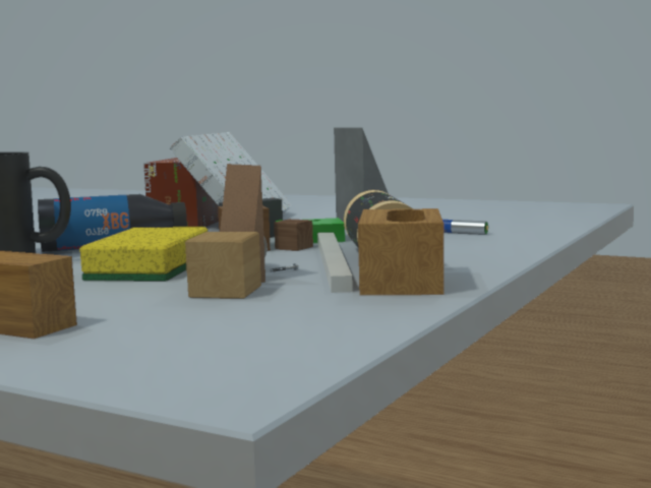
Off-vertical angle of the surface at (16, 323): 0°
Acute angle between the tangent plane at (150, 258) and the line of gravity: 0°
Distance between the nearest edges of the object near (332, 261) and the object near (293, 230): 0.5cm
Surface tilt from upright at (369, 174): 0°
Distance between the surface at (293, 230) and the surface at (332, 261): 13.4cm
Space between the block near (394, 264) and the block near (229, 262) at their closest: 7.5cm
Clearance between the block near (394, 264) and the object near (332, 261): 0.6cm
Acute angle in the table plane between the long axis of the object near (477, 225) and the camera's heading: 60°
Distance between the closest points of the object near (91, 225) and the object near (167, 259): 4.9cm
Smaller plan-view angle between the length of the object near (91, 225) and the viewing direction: 73°
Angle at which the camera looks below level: 9°
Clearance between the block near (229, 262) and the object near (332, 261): 5.1cm
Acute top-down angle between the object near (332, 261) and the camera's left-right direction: 87°
